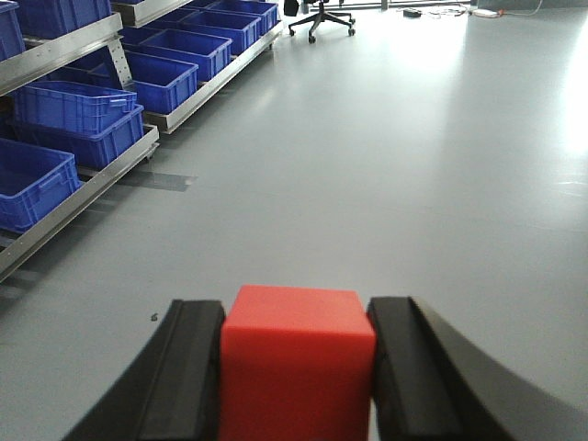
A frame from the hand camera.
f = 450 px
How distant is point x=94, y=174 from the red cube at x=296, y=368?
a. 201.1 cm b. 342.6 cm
a
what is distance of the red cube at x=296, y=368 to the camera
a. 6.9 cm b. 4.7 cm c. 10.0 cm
c
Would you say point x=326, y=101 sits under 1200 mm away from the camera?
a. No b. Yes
a
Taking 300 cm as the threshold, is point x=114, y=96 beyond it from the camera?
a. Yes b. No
b
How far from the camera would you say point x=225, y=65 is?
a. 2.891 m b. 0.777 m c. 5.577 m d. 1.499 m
a
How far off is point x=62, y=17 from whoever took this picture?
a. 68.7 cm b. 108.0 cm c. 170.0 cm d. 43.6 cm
c
